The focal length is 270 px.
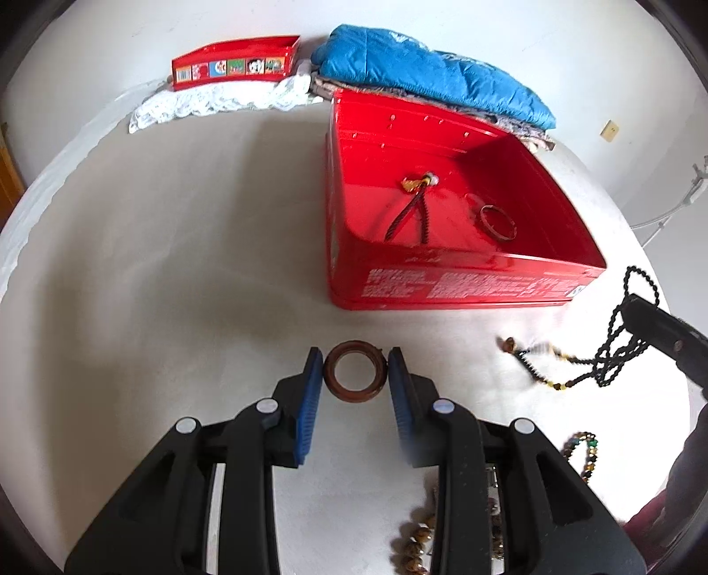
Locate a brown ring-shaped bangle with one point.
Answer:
(356, 394)

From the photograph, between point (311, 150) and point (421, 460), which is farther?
point (311, 150)

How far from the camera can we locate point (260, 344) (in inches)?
6.20

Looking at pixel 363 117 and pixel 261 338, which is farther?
pixel 363 117

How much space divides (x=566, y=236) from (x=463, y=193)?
129 mm

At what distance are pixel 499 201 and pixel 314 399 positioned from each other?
1.020ft

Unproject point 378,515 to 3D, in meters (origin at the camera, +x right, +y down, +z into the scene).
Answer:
(0.013, 0.128, 0.116)

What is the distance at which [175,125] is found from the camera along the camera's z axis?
0.28 meters

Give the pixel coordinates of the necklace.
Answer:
(615, 354)

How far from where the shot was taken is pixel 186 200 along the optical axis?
0.21m

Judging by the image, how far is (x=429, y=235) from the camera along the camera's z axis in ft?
0.76

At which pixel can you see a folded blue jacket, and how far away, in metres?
(434, 75), 0.324 metres

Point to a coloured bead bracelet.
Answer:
(584, 447)

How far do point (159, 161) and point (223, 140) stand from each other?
8.3 centimetres

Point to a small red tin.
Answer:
[235, 62]

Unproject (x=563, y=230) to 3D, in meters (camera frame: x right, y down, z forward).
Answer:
(0.224, -0.065, 0.224)

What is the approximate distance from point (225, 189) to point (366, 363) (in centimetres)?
19.6

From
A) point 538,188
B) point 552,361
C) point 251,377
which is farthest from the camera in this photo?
point 538,188

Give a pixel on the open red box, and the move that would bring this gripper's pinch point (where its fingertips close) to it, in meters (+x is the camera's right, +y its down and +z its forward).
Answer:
(443, 283), offset (0.053, -0.039, 0.029)

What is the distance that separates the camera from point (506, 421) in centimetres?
15.6

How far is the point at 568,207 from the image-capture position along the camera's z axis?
0.21 metres

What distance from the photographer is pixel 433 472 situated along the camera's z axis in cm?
13.4

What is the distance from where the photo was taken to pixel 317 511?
0.11 m
